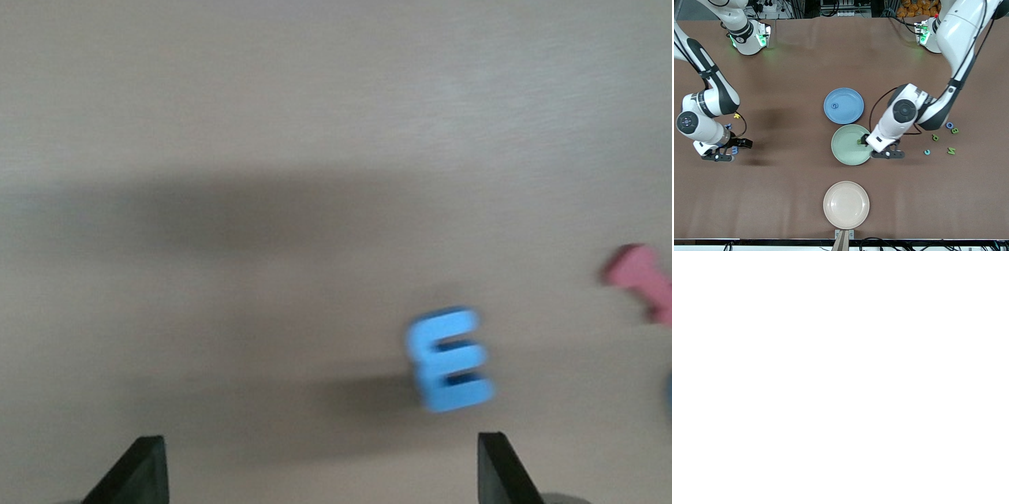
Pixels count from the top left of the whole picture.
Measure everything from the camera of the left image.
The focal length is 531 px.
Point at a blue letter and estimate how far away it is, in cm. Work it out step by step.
Position in the image: (448, 361)
Endpoints: (437, 313), (459, 407)
Apparent span = √((459 − 437)² + (407 − 313)²) = 97 px
Actual span ≈ 3.7 cm
Distance = focal length × actual span ÷ apparent span = 531 × 3.7 ÷ 97 = 20.3 cm
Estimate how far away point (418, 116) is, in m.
0.188
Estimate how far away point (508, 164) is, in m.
0.190
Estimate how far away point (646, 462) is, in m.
0.206
